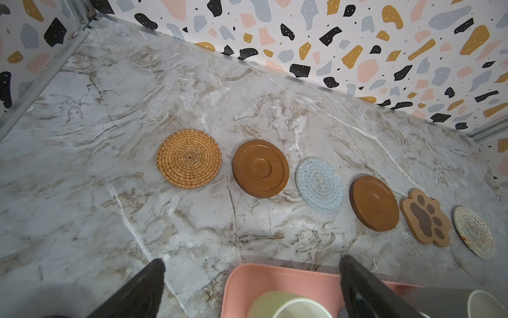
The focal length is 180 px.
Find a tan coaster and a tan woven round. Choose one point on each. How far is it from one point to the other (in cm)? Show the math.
Tan coaster: at (429, 223), depth ≈ 38.5 cm
Tan woven round: at (189, 157), depth ≈ 31.1 cm
Offset in the image plane ≈ 51.1 cm
Depth offset = 38.5 − 31.1 = 7.4 cm
Straight-line distance = √(offset in the image plane² + depth offset²) = √(51.1² + 7.4²) = 51.6 cm
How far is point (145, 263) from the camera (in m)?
0.241
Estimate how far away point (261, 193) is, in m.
0.313
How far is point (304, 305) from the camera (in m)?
0.185
